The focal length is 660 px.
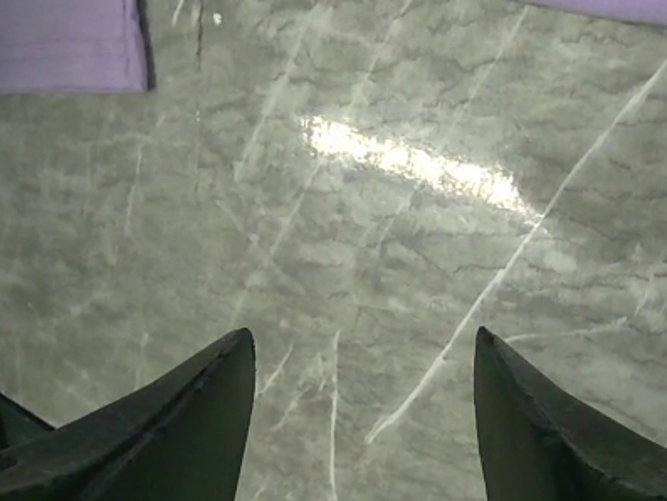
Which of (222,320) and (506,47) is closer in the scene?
(506,47)

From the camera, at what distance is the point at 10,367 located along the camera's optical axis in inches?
16.45

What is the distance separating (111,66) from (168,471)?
9.24 inches

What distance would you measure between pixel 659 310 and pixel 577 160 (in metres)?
0.051

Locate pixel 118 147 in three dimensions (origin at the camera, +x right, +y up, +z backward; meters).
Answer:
(-0.095, 0.046, -0.301)

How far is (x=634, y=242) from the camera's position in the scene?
0.186 metres

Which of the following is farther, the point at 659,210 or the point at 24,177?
the point at 24,177

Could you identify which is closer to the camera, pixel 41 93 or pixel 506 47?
pixel 506 47

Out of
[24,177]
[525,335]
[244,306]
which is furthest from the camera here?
[24,177]

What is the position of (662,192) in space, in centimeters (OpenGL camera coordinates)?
(9.2, 1.6, -17.8)

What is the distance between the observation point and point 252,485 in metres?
0.319

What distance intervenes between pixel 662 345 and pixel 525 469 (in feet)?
0.406

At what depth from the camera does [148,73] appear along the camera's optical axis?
277mm

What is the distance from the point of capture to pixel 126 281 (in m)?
0.327

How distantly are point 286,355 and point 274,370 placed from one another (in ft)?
0.037

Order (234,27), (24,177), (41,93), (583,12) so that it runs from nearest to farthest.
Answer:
(583,12) → (234,27) → (41,93) → (24,177)

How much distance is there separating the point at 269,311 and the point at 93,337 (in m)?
0.130

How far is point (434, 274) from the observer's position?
0.748 ft

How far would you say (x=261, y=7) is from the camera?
23.6 cm

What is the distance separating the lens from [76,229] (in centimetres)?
33.6

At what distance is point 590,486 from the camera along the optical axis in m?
0.064

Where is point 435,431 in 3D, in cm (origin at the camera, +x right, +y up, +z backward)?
(3.9, -6.9, -24.7)

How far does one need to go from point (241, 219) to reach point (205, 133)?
3.7cm
